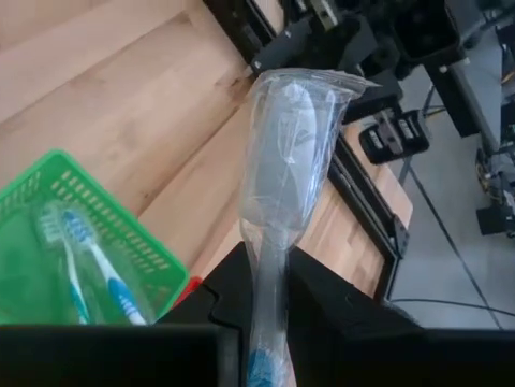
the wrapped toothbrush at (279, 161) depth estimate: 99 millimeters
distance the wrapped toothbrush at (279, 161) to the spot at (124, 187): 274 millimeters
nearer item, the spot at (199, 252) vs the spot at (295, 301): the spot at (295, 301)
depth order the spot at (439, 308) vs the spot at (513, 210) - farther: the spot at (513, 210)
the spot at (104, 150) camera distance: 330 millimeters
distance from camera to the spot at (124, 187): 336 millimeters
